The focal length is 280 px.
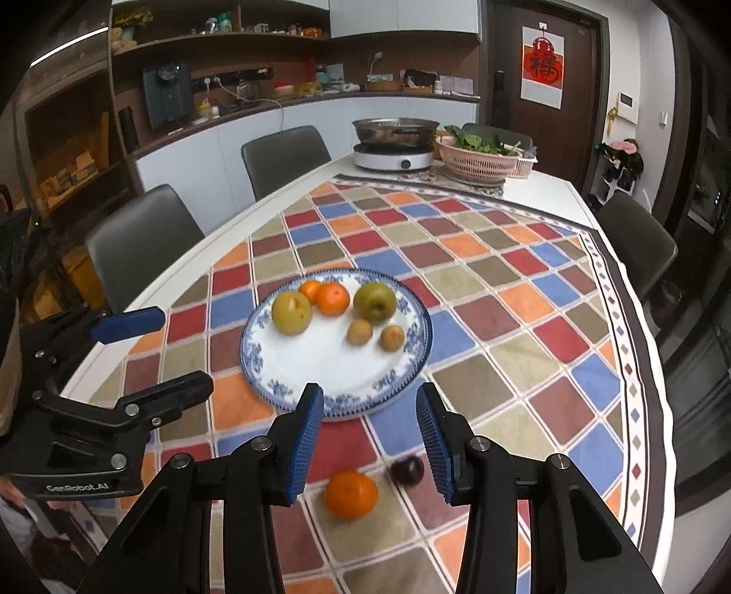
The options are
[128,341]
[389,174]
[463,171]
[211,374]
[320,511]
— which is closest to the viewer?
[320,511]

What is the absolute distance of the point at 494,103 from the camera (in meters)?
1.557

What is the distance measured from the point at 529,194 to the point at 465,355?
63.6cm

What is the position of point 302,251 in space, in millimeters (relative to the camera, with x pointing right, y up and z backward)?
(-113, 105, -455)

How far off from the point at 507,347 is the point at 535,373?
0.047 meters

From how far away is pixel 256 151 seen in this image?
30.30 inches

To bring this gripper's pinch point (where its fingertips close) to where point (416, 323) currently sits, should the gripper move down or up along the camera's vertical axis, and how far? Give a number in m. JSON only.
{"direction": "up", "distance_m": 0.027}

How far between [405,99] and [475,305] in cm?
182.1

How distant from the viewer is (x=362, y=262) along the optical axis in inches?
16.71

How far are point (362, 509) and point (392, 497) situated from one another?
0.038 meters

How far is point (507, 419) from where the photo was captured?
23.8 centimetres

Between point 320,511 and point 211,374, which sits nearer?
point 320,511

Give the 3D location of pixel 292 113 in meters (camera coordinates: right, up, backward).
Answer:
(-0.414, 1.082, -1.187)

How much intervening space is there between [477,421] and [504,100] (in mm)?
2350

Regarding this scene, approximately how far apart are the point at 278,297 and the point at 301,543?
0.825ft

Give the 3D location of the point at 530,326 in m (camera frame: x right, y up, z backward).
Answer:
(0.205, -0.014, -0.320)

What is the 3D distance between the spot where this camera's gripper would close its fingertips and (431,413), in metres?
0.038

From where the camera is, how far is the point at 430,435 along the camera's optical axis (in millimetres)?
96

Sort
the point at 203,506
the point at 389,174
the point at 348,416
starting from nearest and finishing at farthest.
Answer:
the point at 203,506 → the point at 348,416 → the point at 389,174

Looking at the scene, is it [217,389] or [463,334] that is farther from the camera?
[463,334]

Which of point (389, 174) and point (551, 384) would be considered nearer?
point (551, 384)

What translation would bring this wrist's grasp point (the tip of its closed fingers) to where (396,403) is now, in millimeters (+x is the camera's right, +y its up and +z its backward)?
(24, -48, -131)

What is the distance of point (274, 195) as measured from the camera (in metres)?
0.664

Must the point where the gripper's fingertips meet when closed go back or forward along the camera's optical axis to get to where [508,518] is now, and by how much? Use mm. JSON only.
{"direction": "back", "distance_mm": 81}

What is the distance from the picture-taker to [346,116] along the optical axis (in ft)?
5.286

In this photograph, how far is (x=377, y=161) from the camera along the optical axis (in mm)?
710

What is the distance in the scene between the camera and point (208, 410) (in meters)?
0.254
